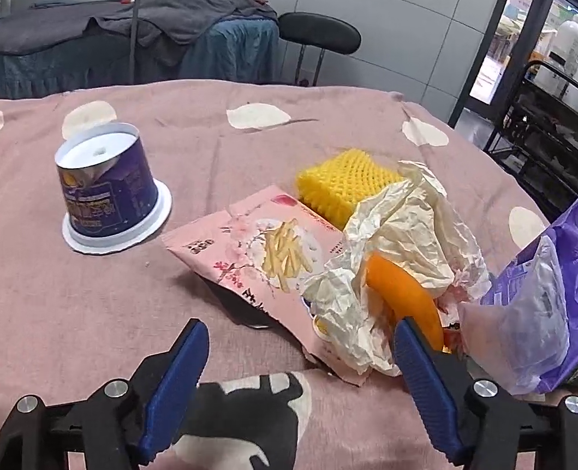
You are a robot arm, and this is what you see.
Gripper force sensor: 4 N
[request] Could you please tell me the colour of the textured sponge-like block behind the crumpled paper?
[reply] Yellow
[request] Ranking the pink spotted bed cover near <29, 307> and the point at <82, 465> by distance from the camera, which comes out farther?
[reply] pink spotted bed cover near <29, 307>
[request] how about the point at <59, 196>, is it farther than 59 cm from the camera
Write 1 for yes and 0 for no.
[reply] 0
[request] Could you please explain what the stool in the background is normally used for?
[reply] It is normally used for sitting on.
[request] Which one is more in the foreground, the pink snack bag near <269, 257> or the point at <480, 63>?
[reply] pink snack bag near <269, 257>
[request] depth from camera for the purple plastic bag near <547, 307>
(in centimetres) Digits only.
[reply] 12.1
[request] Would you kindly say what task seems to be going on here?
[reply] The gripper seems to be picking up or clearing away loose items and rubbish from the covered surface.
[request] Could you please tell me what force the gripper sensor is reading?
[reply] The gripper force sensor is reading 4 N.
